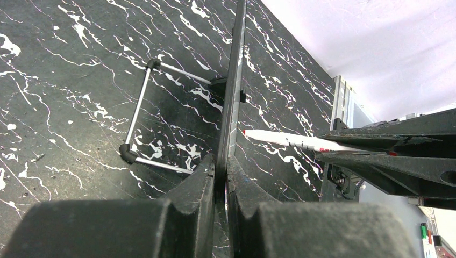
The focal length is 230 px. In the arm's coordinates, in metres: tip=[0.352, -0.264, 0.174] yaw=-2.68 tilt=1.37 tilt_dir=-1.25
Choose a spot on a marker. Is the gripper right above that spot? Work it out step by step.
Marker: at (312, 143)
Going straight down, the gripper lands at: (141, 195)
Error right in the picture ~ 0.072 m
Error up in the picture ~ 0.020 m
Picture right, in the arm's axes = (cos(yaw), sin(yaw)) = (cos(-2.68), sin(-2.68)) = (-0.895, -0.445)
Picture up, in the arm's axes = (-sin(yaw), cos(yaw)) = (0.445, -0.895)
Move = error right * picture right + error up * picture up = 0.072 * (-0.895, -0.445) + 0.020 * (0.445, -0.895) = (-0.056, -0.050) m
Goal = tip + move = (0.352, -0.264) + (-0.056, -0.050) = (0.296, -0.314) m
Length of the move = sqrt((-0.056)**2 + (-0.050)**2) = 0.075 m
Lined up (within 0.02 m)? 0.075 >= 0.02, so no
